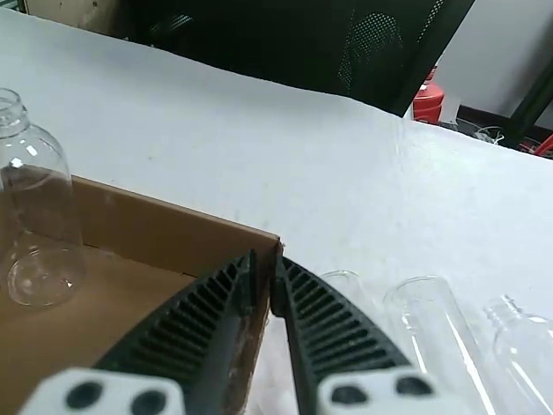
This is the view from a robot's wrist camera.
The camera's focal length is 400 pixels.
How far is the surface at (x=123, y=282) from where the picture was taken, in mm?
228 mm
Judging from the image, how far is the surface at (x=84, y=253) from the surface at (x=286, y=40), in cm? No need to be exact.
38 cm
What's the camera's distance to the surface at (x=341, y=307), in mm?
102 mm
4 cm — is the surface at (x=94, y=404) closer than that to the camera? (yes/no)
no
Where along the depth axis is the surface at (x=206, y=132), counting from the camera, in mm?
355 mm
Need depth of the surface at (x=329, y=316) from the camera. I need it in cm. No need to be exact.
10 cm
